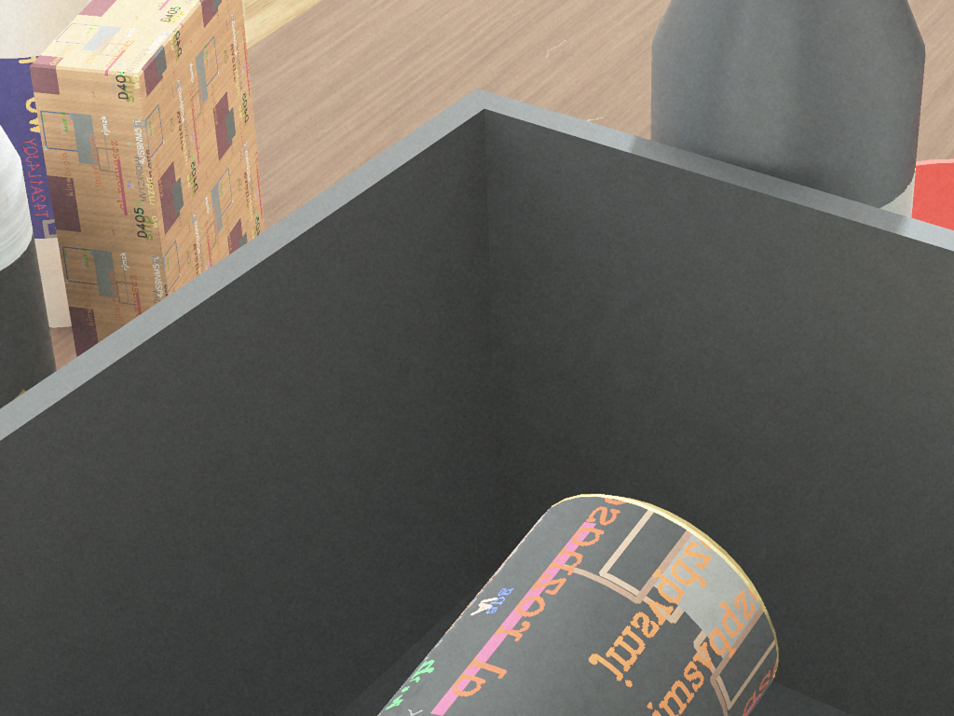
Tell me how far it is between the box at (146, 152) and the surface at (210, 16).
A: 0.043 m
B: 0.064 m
B

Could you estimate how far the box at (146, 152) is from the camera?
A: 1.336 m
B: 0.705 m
B

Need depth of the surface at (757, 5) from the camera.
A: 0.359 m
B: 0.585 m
B

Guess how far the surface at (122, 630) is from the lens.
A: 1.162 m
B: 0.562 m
B

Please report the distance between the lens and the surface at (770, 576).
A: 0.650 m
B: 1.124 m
A

